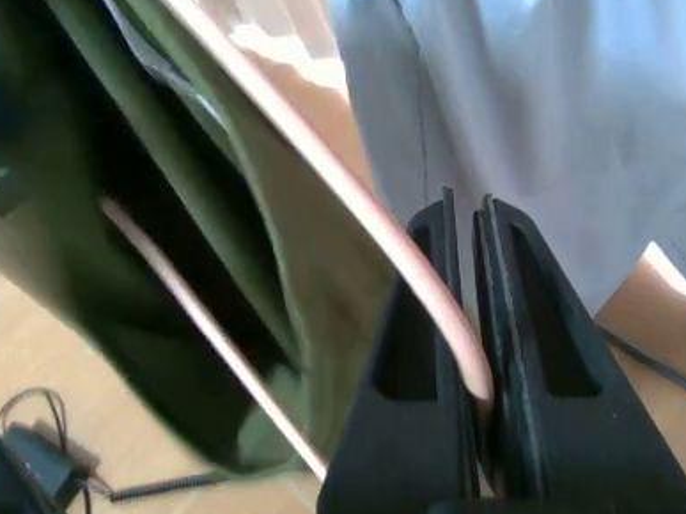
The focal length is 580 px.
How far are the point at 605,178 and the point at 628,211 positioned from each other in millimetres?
60

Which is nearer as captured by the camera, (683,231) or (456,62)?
(456,62)

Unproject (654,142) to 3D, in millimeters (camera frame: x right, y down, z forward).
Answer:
(291, -107, 500)

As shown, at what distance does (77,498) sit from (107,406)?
18.7cm

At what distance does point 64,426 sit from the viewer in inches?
53.74

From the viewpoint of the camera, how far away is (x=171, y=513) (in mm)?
1173

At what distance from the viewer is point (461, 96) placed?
45.8 cm

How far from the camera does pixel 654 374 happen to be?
93.0 cm

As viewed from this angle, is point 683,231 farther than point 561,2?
Yes

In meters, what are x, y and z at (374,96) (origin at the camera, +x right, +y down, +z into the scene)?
(0.025, -0.119, 0.426)

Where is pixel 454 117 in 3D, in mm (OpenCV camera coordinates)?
(94, -117, 474)

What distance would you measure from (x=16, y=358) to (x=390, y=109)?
1392 mm

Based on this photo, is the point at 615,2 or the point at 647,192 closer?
the point at 615,2

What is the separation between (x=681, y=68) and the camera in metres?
0.425

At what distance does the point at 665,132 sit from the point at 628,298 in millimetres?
598

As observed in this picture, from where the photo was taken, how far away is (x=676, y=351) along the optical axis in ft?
3.052

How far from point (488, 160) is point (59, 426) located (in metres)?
1.226

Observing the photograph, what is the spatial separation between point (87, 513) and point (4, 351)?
51.6 cm

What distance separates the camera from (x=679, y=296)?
3.176 feet

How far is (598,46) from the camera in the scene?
424 millimetres

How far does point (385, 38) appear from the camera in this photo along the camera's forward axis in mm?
388
